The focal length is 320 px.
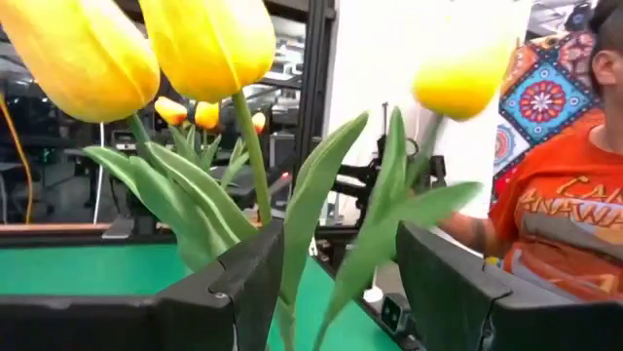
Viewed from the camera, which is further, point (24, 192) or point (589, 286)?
point (24, 192)

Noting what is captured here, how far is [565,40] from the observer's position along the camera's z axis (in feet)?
5.234

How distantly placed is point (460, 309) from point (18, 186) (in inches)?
114.82

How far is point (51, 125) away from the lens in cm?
292.7

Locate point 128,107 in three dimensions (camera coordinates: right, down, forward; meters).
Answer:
(-0.064, -0.024, 0.107)

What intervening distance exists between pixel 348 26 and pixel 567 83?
1523 millimetres

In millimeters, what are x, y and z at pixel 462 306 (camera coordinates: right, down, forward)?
(33, 28, 69)

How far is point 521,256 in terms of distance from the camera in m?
0.599

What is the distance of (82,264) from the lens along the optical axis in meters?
0.589

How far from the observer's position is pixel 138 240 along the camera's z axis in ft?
2.324

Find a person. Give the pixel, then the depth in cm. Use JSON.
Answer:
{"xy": [564, 214], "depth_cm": 54.7}

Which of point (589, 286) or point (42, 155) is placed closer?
point (589, 286)

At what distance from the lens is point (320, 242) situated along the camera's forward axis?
35.54 inches

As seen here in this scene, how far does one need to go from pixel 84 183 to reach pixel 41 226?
288.2 centimetres

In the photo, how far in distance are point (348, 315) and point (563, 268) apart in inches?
14.84

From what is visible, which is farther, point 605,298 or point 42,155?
point 42,155

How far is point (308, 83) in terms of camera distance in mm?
853

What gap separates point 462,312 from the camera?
2.72 inches
